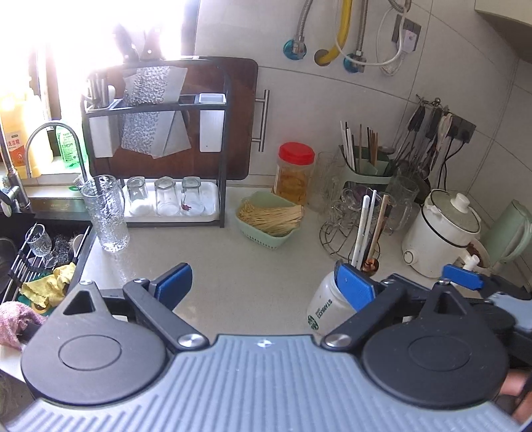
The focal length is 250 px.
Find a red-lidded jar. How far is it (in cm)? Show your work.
Pixel: (294, 172)
Edges: (277, 169), (310, 176)
Span in pixels = √((310 - 277)² + (176 - 169)²) = 34 px
Physical span ≈ 9.2 cm
Distance = focal length × physical span / span in pixels = 250 × 9.2 / 34 = 67.6 cm
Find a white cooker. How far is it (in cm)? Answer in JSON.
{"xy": [439, 232], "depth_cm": 49.2}
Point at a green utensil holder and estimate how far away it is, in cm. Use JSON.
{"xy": [365, 166], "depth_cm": 68.4}
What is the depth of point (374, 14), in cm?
45.4
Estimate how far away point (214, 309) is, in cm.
43.6
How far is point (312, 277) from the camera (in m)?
0.530
